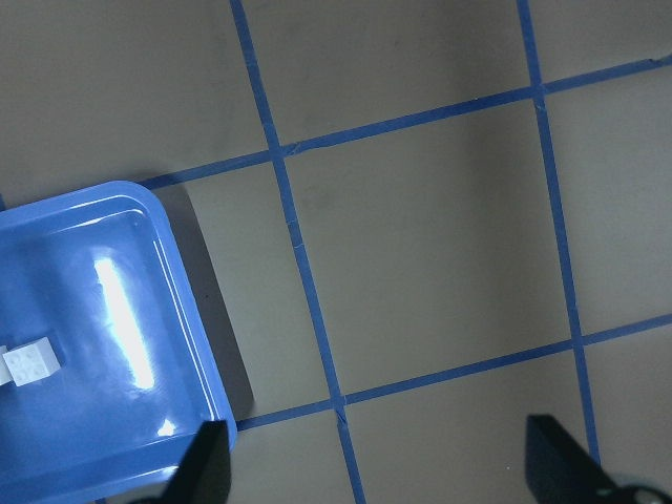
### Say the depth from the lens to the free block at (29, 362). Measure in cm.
42.4 cm, roughly.

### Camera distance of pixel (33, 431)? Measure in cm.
About 45.5 cm.

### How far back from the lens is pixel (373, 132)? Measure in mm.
I'd say 428 mm.

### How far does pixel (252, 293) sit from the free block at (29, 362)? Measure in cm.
That's roughly 20.1 cm.

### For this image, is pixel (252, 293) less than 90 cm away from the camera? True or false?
True

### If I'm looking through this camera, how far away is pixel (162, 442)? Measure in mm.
That's 461 mm.

